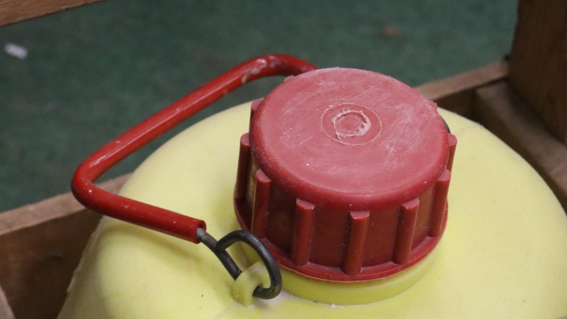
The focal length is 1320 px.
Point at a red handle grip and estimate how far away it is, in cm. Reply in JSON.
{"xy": [156, 130], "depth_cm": 47.8}
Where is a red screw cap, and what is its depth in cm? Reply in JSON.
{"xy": [345, 174], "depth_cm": 40.1}
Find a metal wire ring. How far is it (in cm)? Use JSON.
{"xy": [233, 265], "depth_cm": 42.0}
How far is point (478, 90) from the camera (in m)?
0.59
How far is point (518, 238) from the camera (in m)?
0.45
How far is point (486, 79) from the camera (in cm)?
59.1
